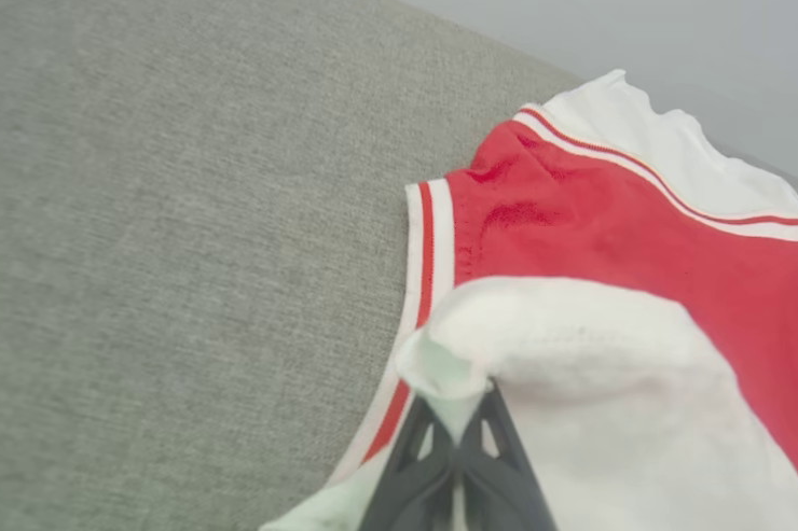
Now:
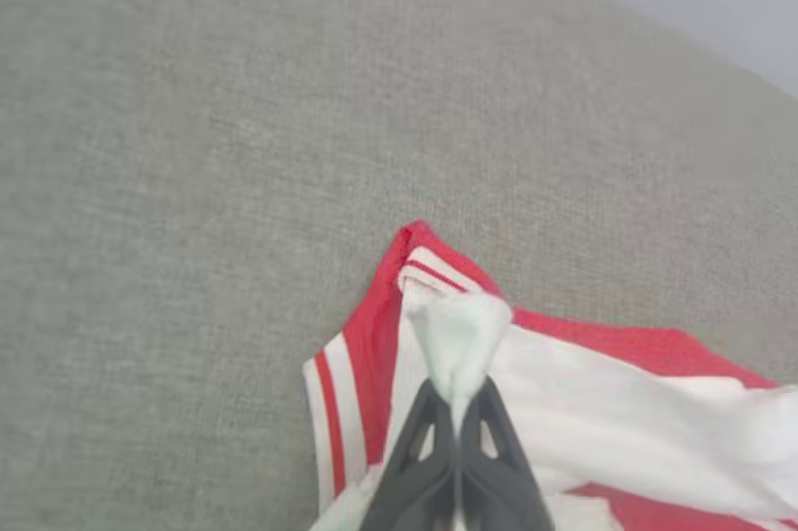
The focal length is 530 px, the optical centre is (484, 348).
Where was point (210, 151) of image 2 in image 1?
[128, 229]
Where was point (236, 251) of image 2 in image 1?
[130, 358]
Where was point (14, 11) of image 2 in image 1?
out of view
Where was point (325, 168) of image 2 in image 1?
[281, 254]
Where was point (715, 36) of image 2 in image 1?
[752, 146]
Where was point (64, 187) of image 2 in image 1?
out of view
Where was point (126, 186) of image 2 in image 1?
out of view
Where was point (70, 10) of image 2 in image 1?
out of view
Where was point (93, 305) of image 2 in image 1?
out of view
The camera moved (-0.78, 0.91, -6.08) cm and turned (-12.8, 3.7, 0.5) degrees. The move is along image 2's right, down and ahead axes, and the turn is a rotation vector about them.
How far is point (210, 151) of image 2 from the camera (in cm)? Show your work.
Same point in image 1: (128, 229)
Lens distortion: small
Without the rotation = (128, 229) rotated by (12.8, -3.7, -0.5) degrees = (41, 90)
Shift in x = 41 − 210 = -169 px
Pixels from centre = 41 − 484 = -443 px
Depth = (focal length × move right − pixels from centre × move ahead) ÷ shift = (530 × (-0.78) − (-443) × (-6.08)) ÷ (-169) = (-413.4 − 2693.44) ÷ (-169) = -3106.84 ÷ (-169) = 18.4 cm
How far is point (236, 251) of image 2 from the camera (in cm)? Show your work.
Same point in image 1: (130, 358)
Lens distortion: small
Without the rotation = (130, 358) rotated by (12.8, -3.7, -0.5) degrees = (69, 239)
Shift in x = 69 − 236 = -167 px
Pixels from centre = 69 − 484 = -415 px
Depth = (focal length × move right − pixels from centre × move ahead) ÷ shift = (530 × (-0.78) − (-415) × (-6.08)) ÷ (-167) = (-413.4 − 2523.2) ÷ (-167) = -2936.6 ÷ (-167) = 17.6 cm
